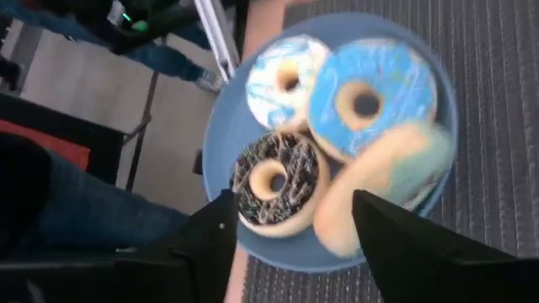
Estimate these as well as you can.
Input: Identify the direction, left or right, in which the blue-iced donut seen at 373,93 must move to be horizontally centred in the picture.
Output: left
Input: Down or up — which way should the gripper shift in the frame to approach the blue-iced donut?
Output: up
Input: As seen in the frame, should the blue-iced donut be carried up or down to reach the blue plate seen at 296,252?
Output: down
